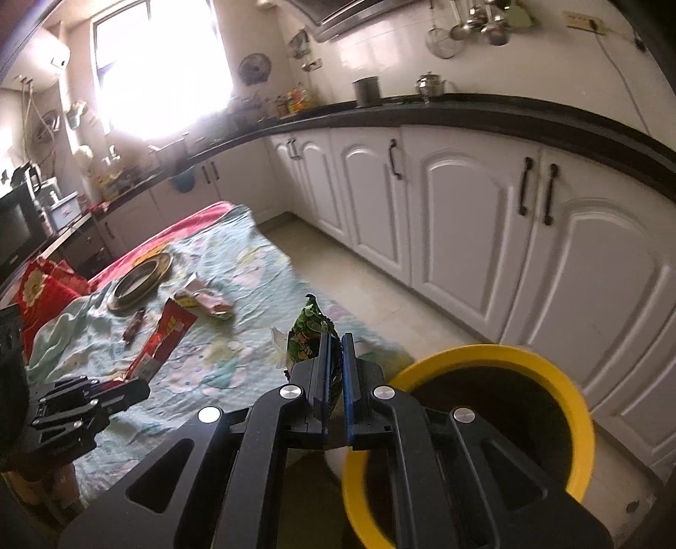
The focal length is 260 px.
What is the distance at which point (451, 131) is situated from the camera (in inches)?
18.90

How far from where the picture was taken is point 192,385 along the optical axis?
0.804ft

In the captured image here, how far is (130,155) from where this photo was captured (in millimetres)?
1377

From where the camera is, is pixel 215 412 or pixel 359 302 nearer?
pixel 215 412

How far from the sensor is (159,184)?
126.6cm

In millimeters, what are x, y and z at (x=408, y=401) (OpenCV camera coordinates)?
(23, 39, 73)

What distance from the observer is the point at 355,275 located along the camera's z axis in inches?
49.03

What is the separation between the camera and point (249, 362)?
261mm

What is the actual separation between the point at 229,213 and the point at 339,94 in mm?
1436

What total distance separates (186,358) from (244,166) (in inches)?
61.06

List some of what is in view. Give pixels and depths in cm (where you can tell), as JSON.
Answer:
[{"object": "yellow trash bin", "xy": [579, 406]}, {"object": "green snack wrapper", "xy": [306, 334], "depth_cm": 13.6}]

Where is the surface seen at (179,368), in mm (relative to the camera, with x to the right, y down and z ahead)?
(-196, 114, 267)

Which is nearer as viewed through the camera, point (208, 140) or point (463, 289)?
point (463, 289)

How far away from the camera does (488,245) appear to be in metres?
0.56

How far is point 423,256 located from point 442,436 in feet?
2.62

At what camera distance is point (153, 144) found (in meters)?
1.47

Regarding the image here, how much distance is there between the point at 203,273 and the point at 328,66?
1.79 meters

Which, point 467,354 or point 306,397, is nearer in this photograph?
point 306,397
